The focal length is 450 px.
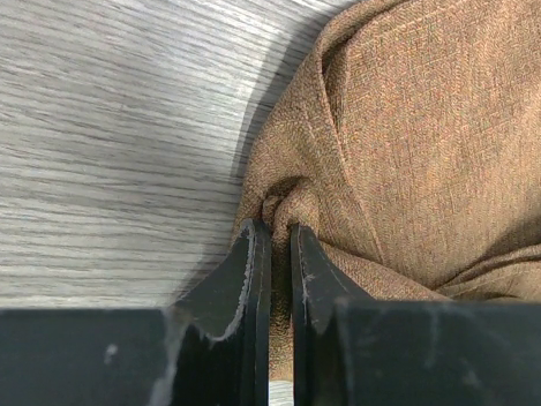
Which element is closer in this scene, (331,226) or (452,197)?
(331,226)

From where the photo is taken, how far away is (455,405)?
30 mm

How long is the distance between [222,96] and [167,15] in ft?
0.088

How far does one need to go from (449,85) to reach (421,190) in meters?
0.043

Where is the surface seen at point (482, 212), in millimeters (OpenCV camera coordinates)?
(100, 5, 208)

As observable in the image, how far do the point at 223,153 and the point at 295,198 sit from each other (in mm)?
27

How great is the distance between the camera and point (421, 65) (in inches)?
6.28

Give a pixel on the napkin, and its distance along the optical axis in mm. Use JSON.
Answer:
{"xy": [473, 130], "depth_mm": 185}

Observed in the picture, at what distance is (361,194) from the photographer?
169 millimetres

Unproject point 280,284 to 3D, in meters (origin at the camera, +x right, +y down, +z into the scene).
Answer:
(0.003, 0.025, 0.141)

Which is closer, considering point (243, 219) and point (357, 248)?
point (243, 219)

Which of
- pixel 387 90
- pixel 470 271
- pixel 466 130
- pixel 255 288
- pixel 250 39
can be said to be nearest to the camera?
pixel 255 288

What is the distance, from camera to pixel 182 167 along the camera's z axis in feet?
0.452

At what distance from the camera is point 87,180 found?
0.127 metres

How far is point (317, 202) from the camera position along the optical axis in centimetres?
16.0

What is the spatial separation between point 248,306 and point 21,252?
0.078 m

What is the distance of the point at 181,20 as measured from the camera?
0.396ft

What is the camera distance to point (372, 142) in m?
0.163
